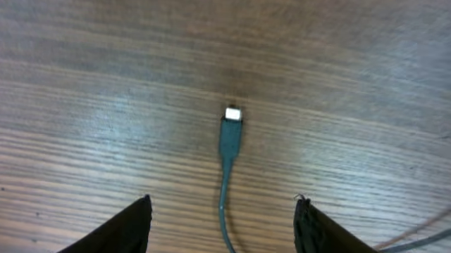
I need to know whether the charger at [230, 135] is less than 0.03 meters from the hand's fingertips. No
